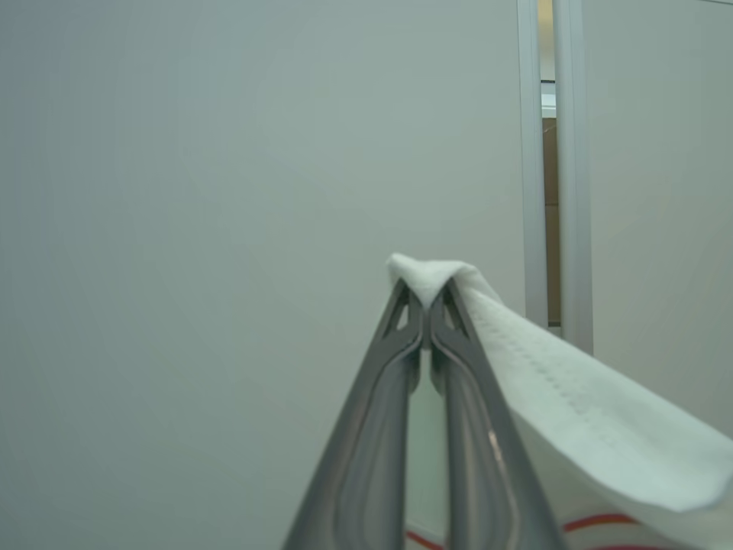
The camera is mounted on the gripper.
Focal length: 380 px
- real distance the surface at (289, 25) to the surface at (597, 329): 59.0 cm
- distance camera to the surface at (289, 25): 52.0 cm
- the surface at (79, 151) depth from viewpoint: 52.3 cm
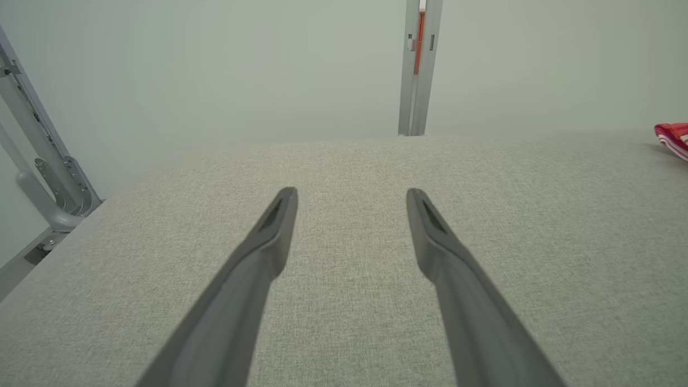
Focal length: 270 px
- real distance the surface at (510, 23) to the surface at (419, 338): 75.1 cm
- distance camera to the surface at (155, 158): 79.0 cm
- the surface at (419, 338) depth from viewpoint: 19.1 cm
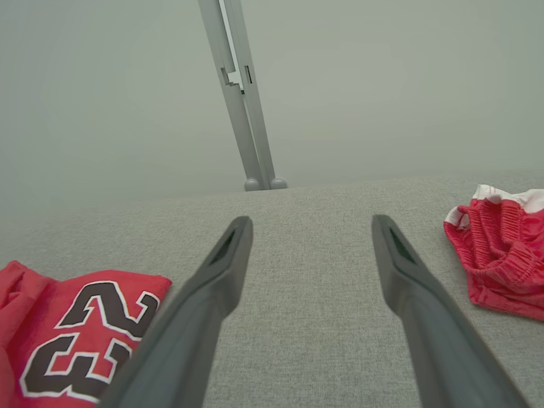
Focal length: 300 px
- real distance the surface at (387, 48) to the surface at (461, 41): 13.6 cm
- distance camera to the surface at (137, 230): 40.1 cm
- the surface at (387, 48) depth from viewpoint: 55.1 cm
